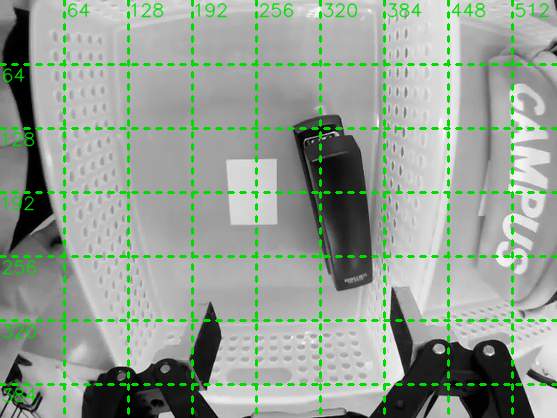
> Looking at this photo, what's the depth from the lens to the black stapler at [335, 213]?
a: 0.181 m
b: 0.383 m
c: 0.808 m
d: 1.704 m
a
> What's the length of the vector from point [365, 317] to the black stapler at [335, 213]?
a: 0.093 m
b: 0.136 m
b
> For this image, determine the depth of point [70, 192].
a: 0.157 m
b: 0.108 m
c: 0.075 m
a
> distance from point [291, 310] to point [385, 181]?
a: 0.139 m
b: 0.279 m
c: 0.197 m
a
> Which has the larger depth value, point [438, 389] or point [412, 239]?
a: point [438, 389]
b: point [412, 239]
b
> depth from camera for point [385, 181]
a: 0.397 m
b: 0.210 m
b
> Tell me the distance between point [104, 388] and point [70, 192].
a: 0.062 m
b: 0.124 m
b
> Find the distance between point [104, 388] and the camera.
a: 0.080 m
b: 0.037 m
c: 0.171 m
a
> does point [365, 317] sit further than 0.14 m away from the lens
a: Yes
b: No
a
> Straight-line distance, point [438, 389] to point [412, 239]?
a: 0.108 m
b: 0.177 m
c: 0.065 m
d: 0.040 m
a
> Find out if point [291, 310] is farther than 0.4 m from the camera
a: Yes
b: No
b
